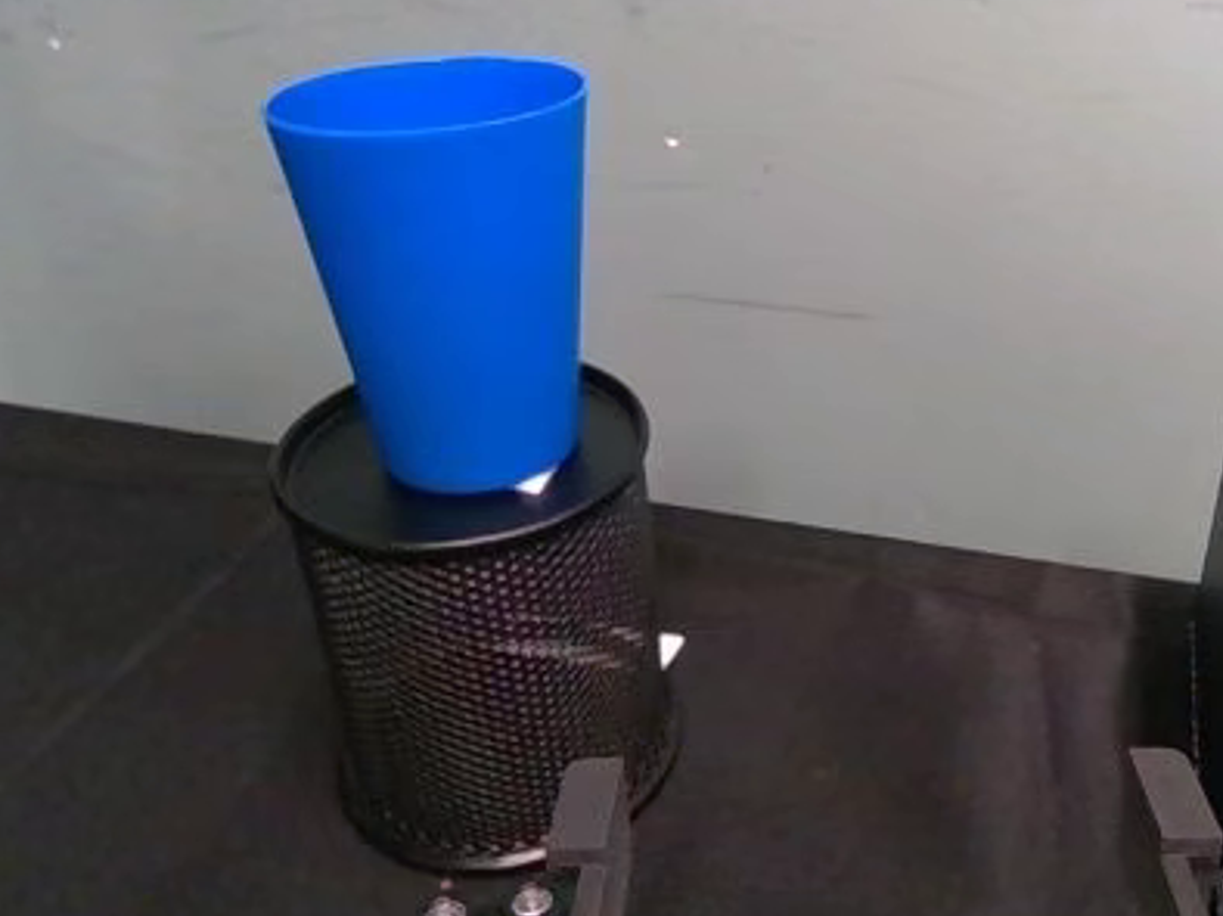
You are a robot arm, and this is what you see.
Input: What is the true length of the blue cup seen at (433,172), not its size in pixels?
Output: 94 mm.
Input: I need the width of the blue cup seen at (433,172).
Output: 50 mm.
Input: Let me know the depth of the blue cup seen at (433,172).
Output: 218 mm.
